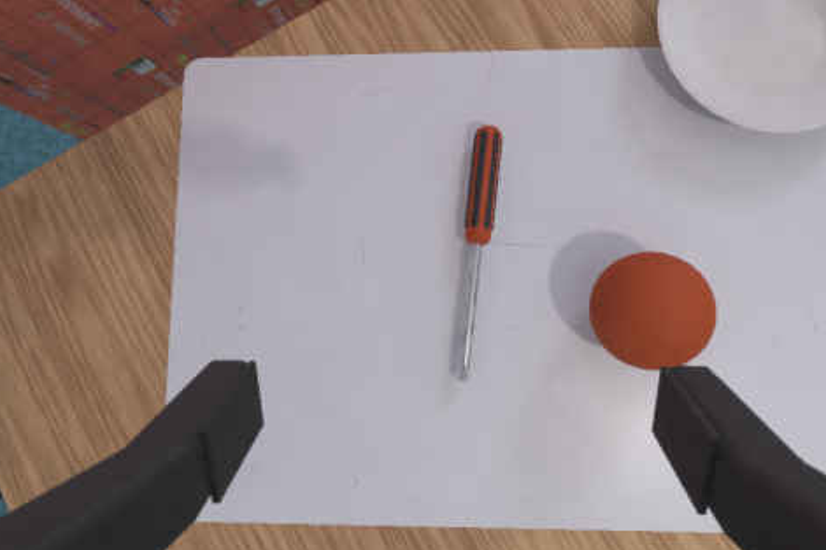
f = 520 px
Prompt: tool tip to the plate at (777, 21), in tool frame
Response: right 0.209 meters, then up 0.098 meters, then forward 0.286 meters

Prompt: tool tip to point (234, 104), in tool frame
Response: left 0.152 meters, then up 0.046 meters, then forward 0.273 meters

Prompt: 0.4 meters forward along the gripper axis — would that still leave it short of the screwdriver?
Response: no

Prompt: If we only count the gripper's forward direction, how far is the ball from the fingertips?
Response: 0.154 meters

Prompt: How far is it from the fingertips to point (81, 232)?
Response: 0.348 meters

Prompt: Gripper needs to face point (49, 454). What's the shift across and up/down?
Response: left 0.260 meters, then down 0.168 meters

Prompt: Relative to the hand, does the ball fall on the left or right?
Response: right

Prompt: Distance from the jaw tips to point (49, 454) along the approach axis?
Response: 0.178 meters

